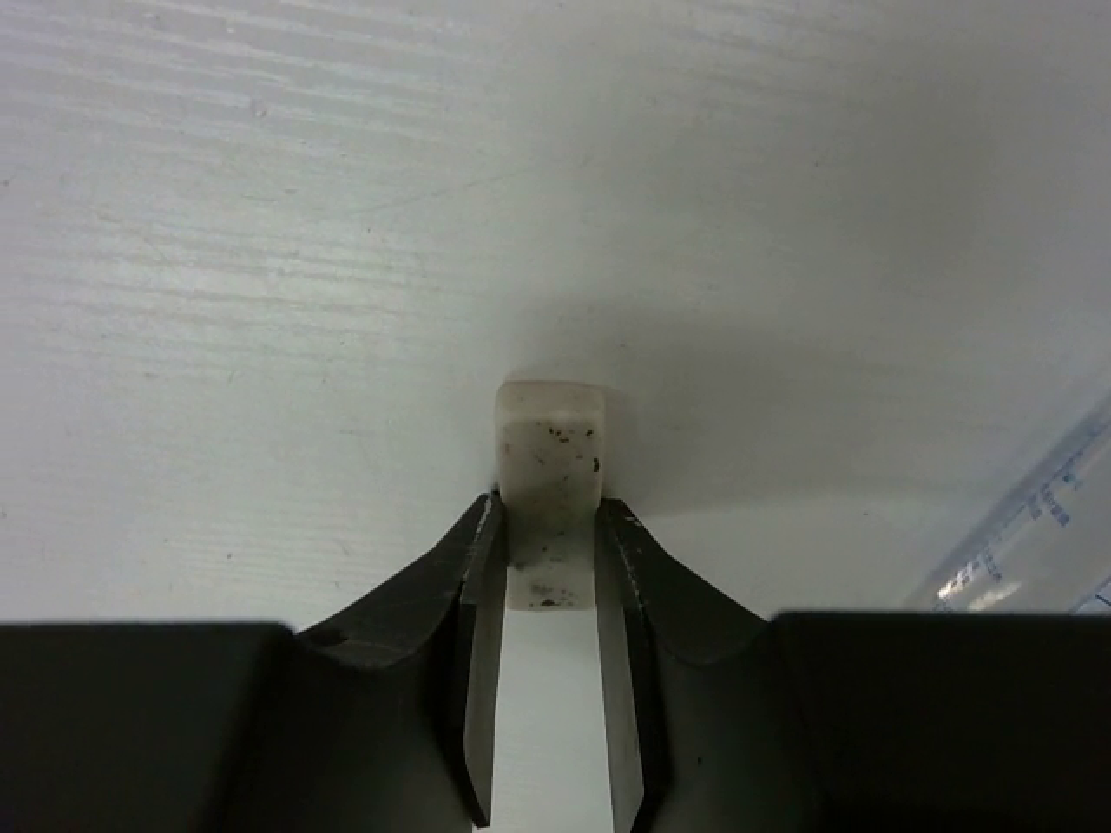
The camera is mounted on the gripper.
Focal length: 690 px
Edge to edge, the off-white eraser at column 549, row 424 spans 0.02 m.
